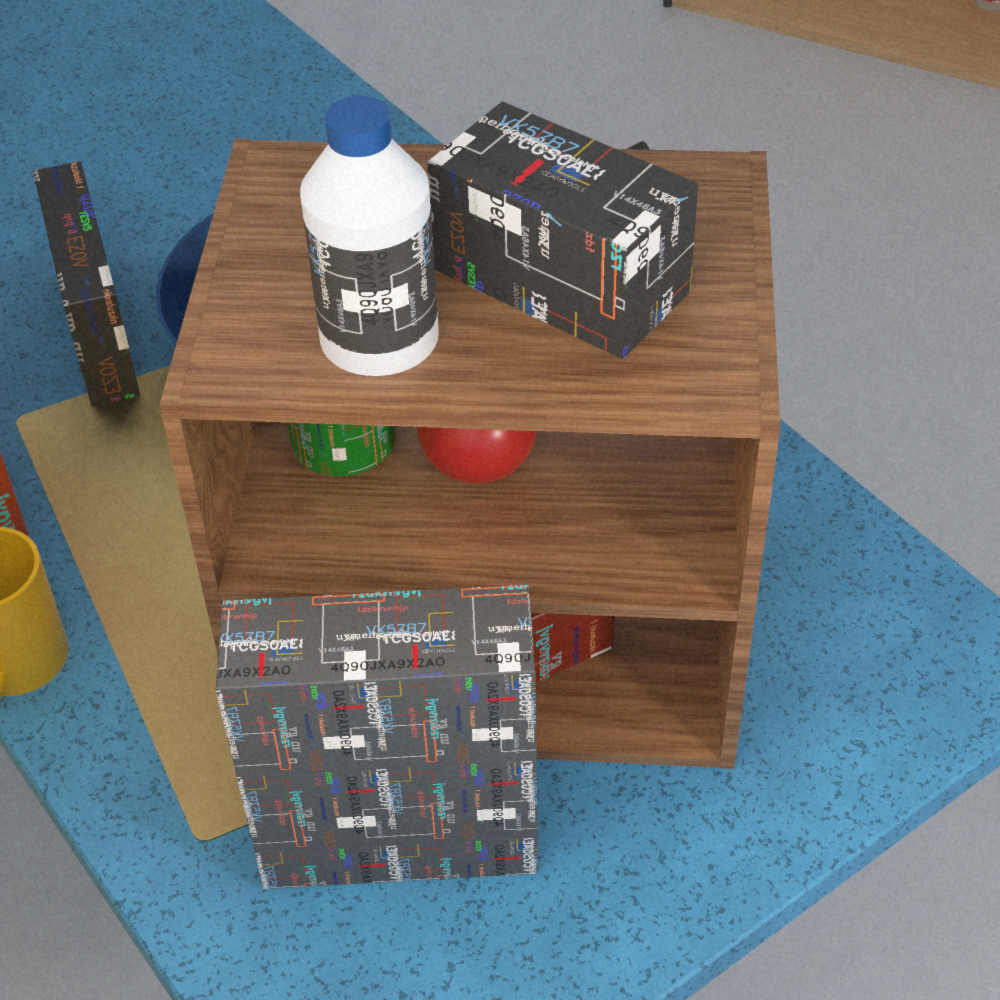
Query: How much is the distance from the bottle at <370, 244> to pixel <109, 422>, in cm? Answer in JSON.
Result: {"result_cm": 52.5}
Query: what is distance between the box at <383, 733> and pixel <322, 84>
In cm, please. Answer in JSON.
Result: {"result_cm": 83.3}
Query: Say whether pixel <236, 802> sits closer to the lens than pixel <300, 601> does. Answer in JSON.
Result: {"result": false}
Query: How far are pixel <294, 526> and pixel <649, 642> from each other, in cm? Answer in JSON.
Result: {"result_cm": 25.8}
